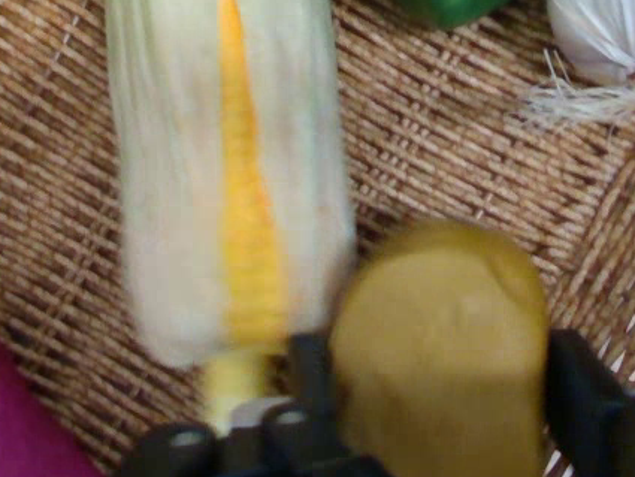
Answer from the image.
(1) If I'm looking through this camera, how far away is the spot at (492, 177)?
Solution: 238 millimeters
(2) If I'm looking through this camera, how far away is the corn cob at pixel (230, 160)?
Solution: 184 millimeters
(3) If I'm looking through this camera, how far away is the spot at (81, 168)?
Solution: 242 millimeters
